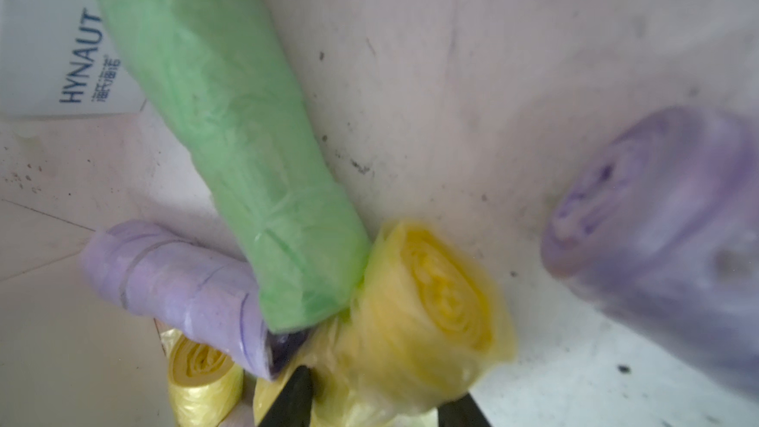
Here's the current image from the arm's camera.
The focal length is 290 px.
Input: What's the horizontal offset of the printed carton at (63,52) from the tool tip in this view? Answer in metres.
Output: 0.095 m left, approximately.
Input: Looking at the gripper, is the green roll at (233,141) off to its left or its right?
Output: That's left.
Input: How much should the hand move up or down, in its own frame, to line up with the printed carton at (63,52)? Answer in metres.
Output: Shift 0.088 m up.
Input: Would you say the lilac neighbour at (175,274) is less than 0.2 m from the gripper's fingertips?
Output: yes
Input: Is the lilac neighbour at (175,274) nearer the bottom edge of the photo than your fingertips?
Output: No.
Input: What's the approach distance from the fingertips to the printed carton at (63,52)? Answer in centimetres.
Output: 3.5 cm from the fingertips.
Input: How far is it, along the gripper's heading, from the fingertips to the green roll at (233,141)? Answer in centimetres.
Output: Still 1.2 cm.
